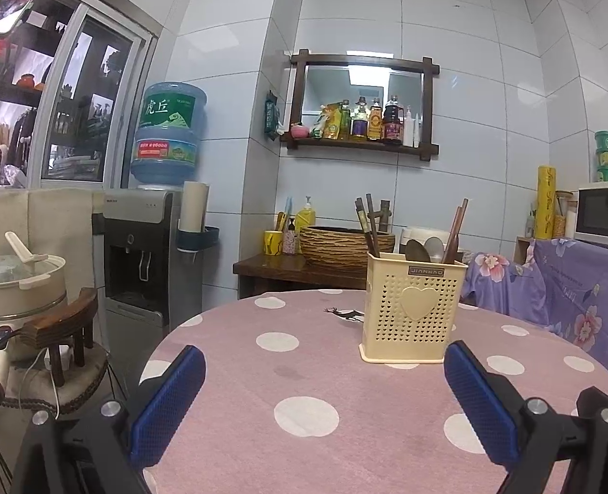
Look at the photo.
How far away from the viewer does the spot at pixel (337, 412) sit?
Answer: About 0.285 metres.
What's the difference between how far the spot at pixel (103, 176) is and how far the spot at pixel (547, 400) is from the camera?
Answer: About 0.713 metres further away.
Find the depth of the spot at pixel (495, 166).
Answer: That's 1.264 metres.
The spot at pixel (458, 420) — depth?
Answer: Its depth is about 0.255 metres.
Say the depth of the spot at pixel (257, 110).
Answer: I'd say 1.129 metres.
